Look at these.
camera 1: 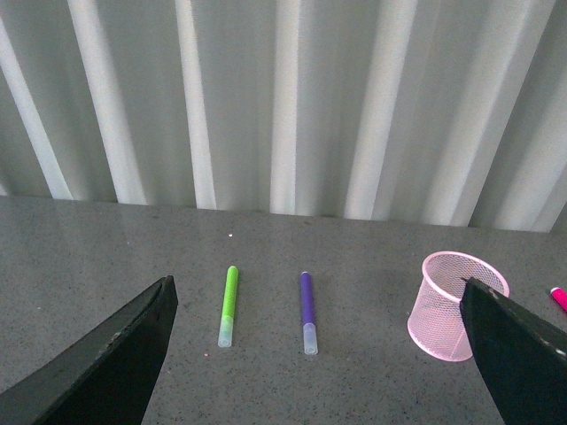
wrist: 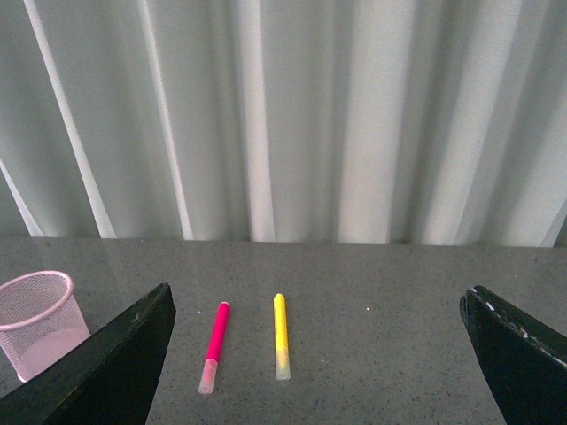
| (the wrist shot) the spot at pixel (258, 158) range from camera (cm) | 57 |
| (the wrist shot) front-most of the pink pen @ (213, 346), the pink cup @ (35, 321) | pink cup |
